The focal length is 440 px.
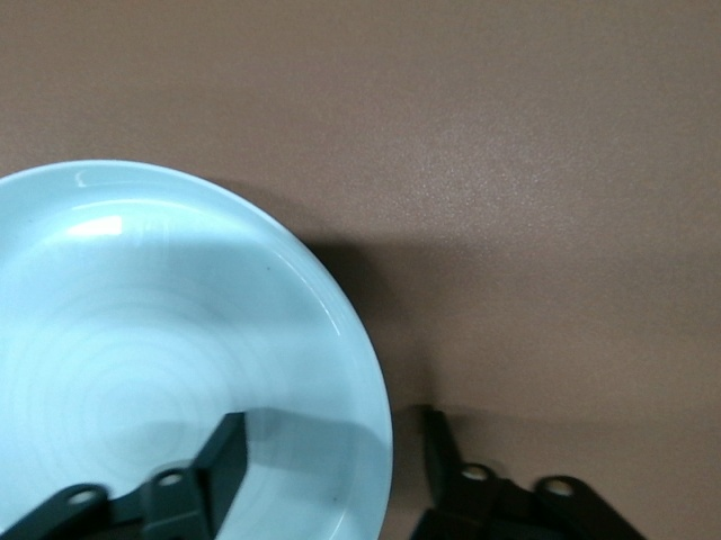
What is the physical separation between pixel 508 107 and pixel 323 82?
64mm

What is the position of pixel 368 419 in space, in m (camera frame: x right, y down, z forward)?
(0.002, 0.051, 0.150)

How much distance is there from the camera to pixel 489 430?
157 mm

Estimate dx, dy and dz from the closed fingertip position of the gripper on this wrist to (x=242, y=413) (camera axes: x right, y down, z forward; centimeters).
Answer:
(-3.2, -0.9, -0.8)

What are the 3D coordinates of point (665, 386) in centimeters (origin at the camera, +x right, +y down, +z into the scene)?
(10.7, 4.1, 15.3)

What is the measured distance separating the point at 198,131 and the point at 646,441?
7.64 inches

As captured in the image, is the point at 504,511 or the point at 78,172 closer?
the point at 504,511

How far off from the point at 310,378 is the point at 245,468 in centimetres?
3.9

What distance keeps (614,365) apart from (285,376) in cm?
11.7

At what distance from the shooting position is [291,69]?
150mm

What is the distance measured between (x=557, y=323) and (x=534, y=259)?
0.024 meters

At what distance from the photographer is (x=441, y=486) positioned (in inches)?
4.68

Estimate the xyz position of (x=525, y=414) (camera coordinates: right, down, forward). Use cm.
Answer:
(5.8, 5.1, 15.6)

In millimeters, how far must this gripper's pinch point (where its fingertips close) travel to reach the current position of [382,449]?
25

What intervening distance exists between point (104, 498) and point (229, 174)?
0.103 m

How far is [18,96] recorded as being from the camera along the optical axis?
0.507 feet

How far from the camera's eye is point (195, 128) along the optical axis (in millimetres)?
153

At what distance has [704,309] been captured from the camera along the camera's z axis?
0.150m

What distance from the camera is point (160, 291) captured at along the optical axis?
15.7cm

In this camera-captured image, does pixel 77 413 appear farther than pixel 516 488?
Yes

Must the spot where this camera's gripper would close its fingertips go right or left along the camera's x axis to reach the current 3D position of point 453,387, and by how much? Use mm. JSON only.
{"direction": "right", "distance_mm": 43}

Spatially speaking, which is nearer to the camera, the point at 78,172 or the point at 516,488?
the point at 516,488

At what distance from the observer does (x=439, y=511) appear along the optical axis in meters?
0.091

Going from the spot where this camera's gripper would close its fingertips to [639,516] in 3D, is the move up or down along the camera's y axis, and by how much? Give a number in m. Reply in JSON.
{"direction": "down", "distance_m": 0.030}

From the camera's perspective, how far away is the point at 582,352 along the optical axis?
15.3 cm
